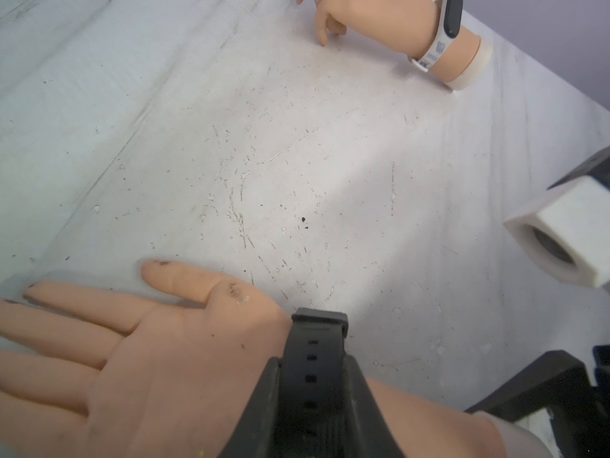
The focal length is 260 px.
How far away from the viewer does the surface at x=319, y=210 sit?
20.2 cm
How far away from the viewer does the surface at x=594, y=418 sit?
10.7 cm
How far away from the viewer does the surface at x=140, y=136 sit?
20.3 cm
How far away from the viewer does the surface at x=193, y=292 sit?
15.6 cm
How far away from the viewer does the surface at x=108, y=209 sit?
17.7 cm
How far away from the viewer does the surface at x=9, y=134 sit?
18.7 cm
